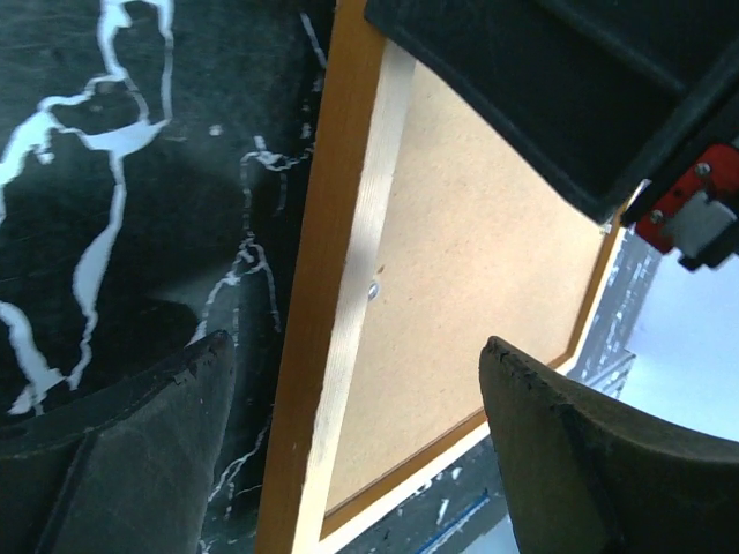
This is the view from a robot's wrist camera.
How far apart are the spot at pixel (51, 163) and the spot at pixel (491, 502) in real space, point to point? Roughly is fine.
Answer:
I'd say 19 in.
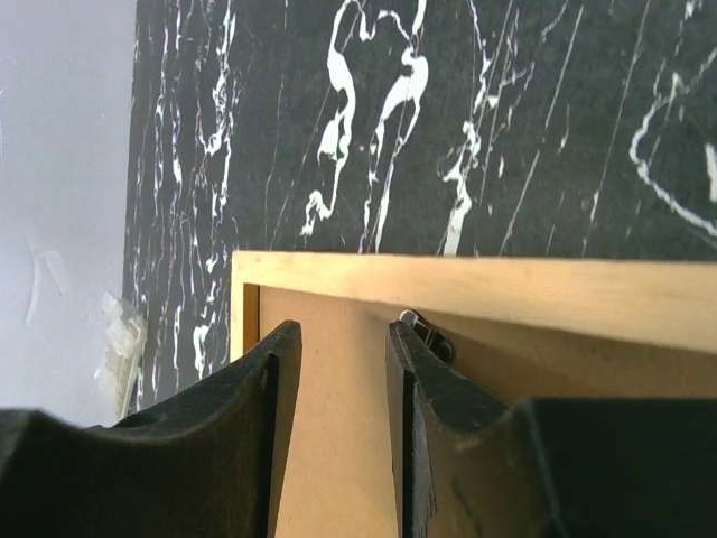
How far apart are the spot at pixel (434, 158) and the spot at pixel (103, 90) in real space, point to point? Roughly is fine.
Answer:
I'd say 19 in.
